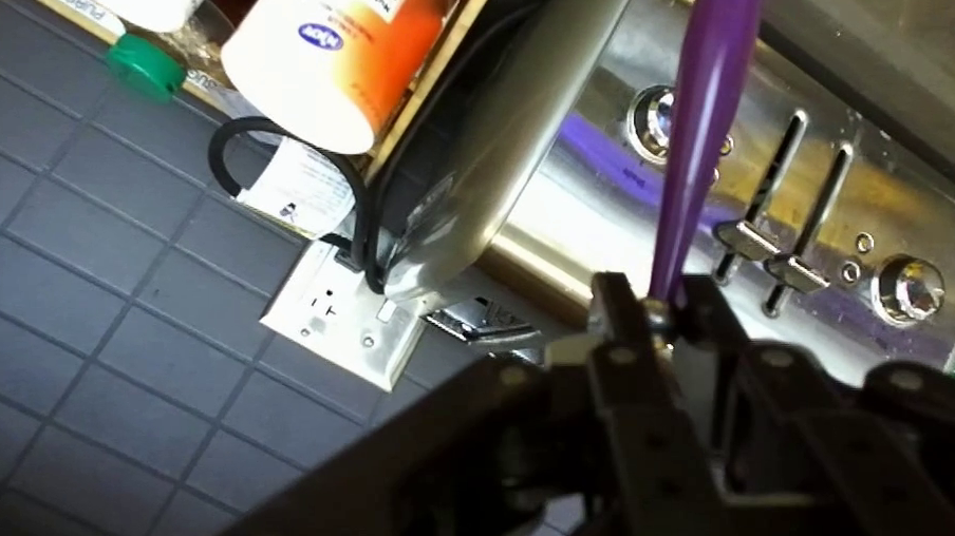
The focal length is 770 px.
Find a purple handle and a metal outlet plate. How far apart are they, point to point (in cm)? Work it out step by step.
Purple handle: at (727, 10), depth ≈ 13.6 cm
Metal outlet plate: at (361, 331), depth ≈ 61.1 cm
Offset in the image plane ≈ 19.3 cm
Depth offset = 61.1 - 13.6 = 47.5 cm
Straight-line distance = sqrt(offset in the image plane^2 + depth offset^2) = sqrt(19.3^2 + 47.5^2) = 51.3 cm
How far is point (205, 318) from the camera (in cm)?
57.6
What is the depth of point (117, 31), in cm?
54.6
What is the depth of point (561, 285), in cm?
39.1
